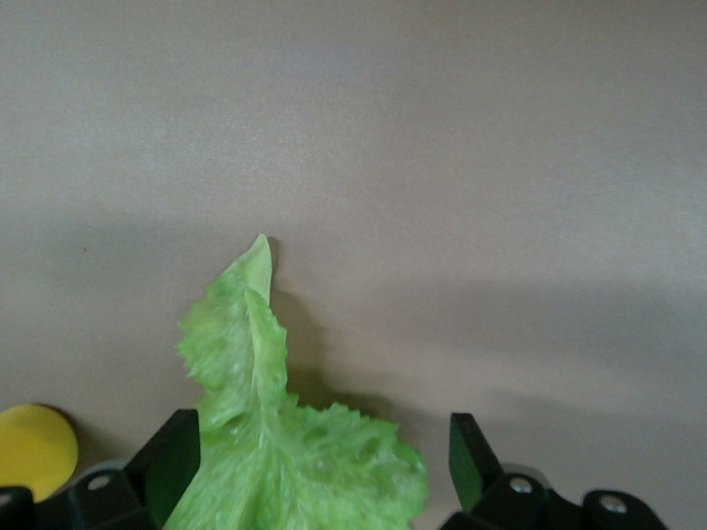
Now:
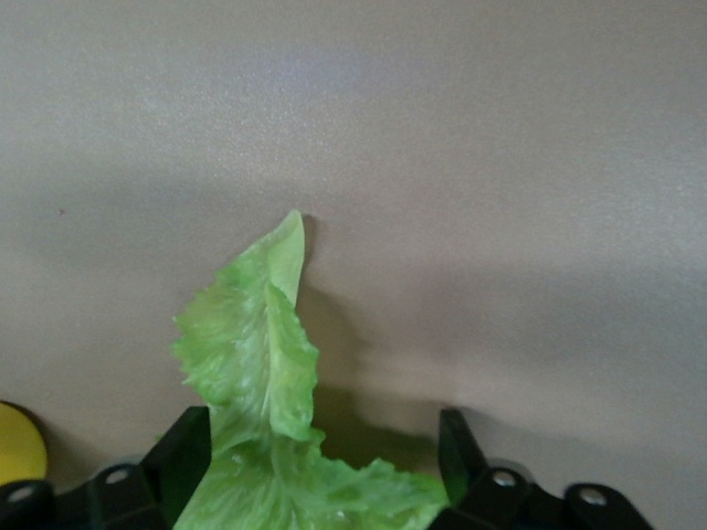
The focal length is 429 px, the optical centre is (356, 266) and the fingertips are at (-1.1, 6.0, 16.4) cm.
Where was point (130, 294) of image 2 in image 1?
[141, 309]
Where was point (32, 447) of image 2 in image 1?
[65, 440]
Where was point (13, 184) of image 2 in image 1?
[45, 232]
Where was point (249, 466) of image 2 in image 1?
[245, 434]
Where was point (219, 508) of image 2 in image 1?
[225, 469]
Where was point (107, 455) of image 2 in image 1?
[126, 441]
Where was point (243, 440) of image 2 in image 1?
[238, 413]
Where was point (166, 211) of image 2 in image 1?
[166, 244]
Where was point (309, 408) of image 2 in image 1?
[283, 372]
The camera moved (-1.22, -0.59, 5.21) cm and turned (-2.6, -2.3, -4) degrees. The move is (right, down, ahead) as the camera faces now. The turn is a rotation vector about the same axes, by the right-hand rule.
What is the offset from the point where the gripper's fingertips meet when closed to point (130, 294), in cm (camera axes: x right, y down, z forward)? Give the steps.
Match in image 1: (141, 309)
Lens distortion: small
With the camera's turn undone = (141, 309) rotated by (2.6, 2.3, 4) degrees = (161, 275)
Shift in x = 161 - 130 = 31 px
Pixels from centre = 161 - 356 = -195 px
Depth = (focal length * move right - pixels from centre * move ahead) / shift = (429 * (-1.22) - (-195) * 5.21) / 31 = (-523.38 - (-1015.95)) / 31 = 492.57 / 31 = 15.9 cm
Right of the camera = (x - centre x) * depth / focal length = (130 - 356) * 15.9 / 429 = -8.4 cm
Down from the camera = (y - centre y) * depth / focal length = (294 - 266) * 15.9 / 429 = 1.0 cm
From the fingertips = (right, down, depth) - fingertips = (-8.4, 1.0, 15.9) - (-1.1, 6.0, 16.4) = (-7.3, -5.0, -0.5) cm
Between the fingers? no
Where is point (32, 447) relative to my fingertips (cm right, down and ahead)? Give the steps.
Match in image 1: (65, 440)
Lens distortion: small
With the camera's turn undone = (65, 440) rotated by (2.6, 2.3, 4) degrees = (84, 394)
Shift in y = 394 - 447 = -53 px
Pixels from centre = 394 - 266 = 128 px
Depth = (focal length * move down - pixels from centre * move ahead) / shift = (429 * (-0.59) - 128 * 5.21) / (-53) = (-253.11 - 666.88) / (-53) = -919.99 / (-53) = 17.4 cm
Right of the camera: about -13.3 cm
Down from the camera: about 7.4 cm
From the fingertips = (right, down, depth) - fingertips = (-13.3, 7.4, 17.4) - (-1.1, 6.0, 16.4) = (-12.2, 1.4, 1.0) cm
Between the fingers? no
